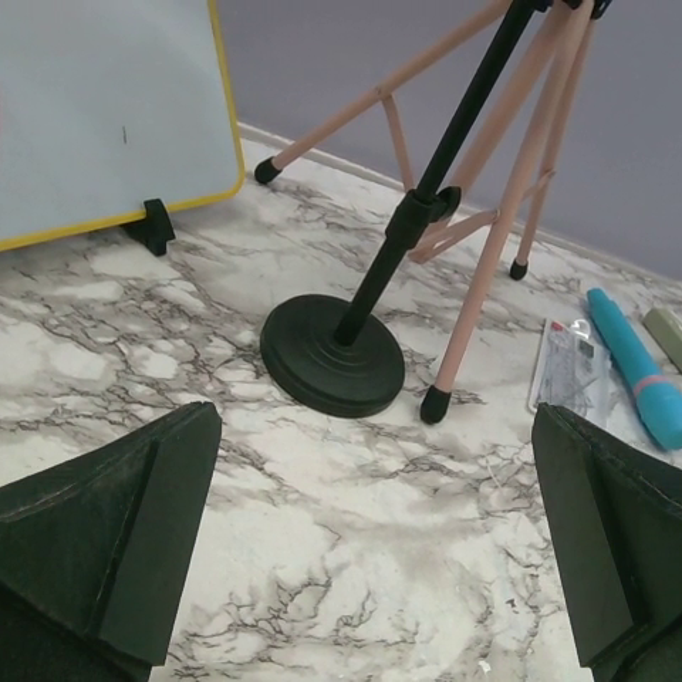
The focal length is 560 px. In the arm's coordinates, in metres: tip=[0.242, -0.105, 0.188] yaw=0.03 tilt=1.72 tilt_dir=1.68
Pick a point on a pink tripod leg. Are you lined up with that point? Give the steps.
Pink tripod leg: at (434, 408)
Going straight down, the gripper lands at: (217, 655)
Gap right in the picture ≈ 0.111 m
Gap up in the picture ≈ 0.184 m
Picture right, in the arm's axes = (cos(yaw), sin(yaw)) = (cos(0.03), sin(0.03)) = (1.000, 0.030)
Picture up, in the arm's axes = (-sin(yaw), cos(yaw)) = (-0.030, 1.000)
Move = gap right × picture right + gap up × picture up = 0.111 × (1.000, 0.030) + 0.184 × (-0.030, 1.000) = (0.105, 0.187) m
Target = tip + move = (0.242, -0.105) + (0.105, 0.187) = (0.347, 0.082) m
Distance to move = √(0.105² + 0.187²) = 0.214 m
Lined up (within 0.02 m)? 0.214 ≥ 0.02, so no
